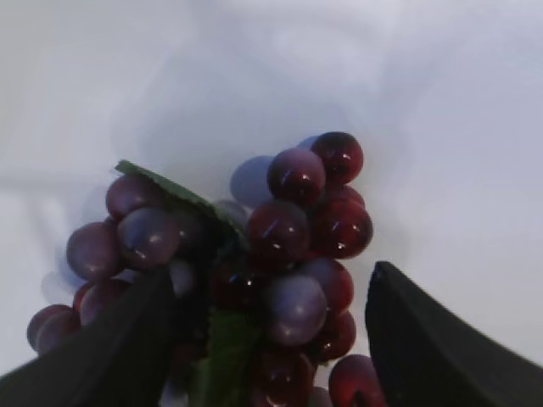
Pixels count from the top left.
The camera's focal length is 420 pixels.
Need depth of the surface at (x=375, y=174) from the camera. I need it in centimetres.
Somewhere near 15.3 cm.

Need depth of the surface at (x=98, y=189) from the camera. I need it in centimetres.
Somewhere near 16.1 cm.

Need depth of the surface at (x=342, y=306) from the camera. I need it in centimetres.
Somewhere near 12.2 cm.

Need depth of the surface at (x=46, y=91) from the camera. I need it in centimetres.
Somewhere near 15.0 cm.

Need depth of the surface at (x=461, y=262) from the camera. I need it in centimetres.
Somewhere near 16.1 cm.

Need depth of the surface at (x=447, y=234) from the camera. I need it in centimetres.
Somewhere near 15.8 cm.

